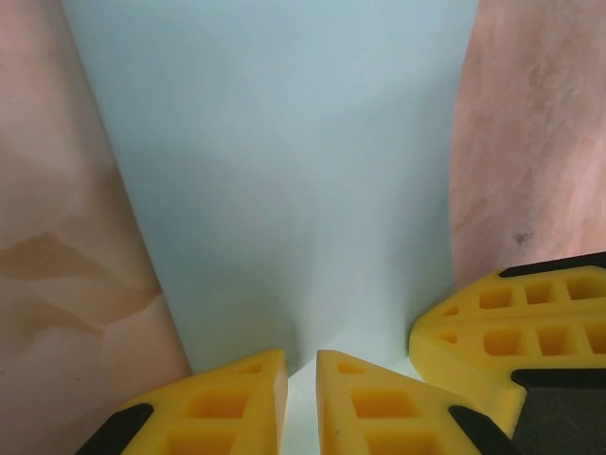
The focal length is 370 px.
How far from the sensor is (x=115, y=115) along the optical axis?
62mm

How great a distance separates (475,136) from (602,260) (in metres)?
0.053

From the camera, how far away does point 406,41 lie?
98 mm

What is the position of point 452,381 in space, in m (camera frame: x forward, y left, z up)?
(0.103, -0.043, -0.042)

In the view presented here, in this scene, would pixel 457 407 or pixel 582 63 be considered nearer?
pixel 457 407

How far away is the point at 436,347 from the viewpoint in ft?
0.352

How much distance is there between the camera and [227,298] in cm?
8.1

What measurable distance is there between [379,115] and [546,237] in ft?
0.449

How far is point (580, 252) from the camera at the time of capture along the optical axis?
0.217 meters

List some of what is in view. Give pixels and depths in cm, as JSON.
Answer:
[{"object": "paper", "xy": [284, 171], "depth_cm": 8.3}]

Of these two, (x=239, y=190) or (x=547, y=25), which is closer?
(x=239, y=190)

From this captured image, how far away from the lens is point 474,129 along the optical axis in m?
0.126

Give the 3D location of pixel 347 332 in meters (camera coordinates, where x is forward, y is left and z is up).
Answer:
(0.107, -0.014, -0.029)

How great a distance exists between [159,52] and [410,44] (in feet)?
0.220

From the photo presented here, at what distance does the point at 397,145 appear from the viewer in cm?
10.4

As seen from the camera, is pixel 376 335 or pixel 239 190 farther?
pixel 376 335

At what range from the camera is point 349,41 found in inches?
3.39
